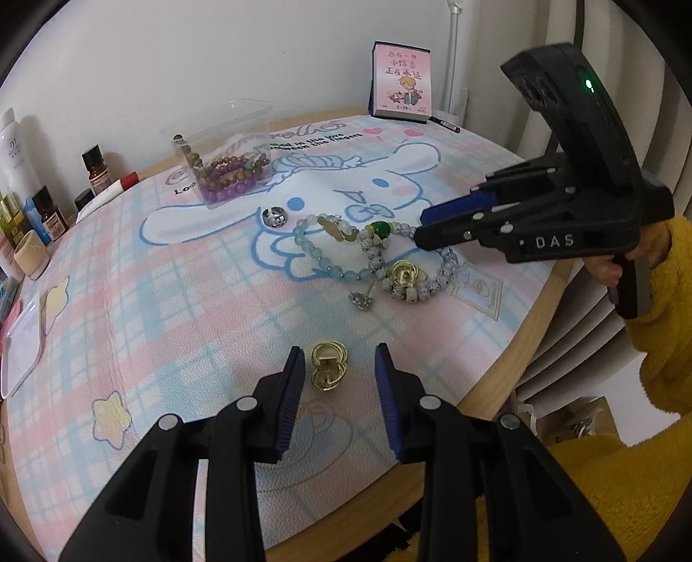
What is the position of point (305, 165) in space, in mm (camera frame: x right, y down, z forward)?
(-37, -128, 249)

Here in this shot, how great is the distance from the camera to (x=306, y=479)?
0.303ft

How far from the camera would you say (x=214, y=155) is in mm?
182

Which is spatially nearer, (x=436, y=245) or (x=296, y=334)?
(x=296, y=334)

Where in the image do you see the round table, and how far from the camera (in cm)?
(510, 363), 13.0 cm

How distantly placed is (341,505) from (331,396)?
0.174 feet

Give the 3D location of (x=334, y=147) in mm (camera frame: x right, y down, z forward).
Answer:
(-11, -180, 301)

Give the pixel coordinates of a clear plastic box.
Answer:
[225,160]

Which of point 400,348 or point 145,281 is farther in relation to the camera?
point 145,281

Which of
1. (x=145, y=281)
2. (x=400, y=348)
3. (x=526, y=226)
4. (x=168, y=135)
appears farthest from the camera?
(x=168, y=135)

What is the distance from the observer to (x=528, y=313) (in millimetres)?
152

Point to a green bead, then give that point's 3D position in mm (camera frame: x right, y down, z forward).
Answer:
[379,228], at (24, -40, 169)

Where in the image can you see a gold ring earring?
(329, 366)

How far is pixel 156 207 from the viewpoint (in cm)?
21.6

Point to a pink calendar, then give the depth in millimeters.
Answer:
[402,84], 355 millimeters

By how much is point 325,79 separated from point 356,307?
19.63 inches

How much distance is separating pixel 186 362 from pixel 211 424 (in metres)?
0.067

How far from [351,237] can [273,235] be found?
5.8cm

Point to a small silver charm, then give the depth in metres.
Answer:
(362,299), 0.152 metres

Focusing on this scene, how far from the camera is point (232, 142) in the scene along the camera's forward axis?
18.4cm

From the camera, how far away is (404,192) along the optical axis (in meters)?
0.234

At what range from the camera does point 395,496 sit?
0.295ft

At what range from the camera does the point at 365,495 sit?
0.295 ft
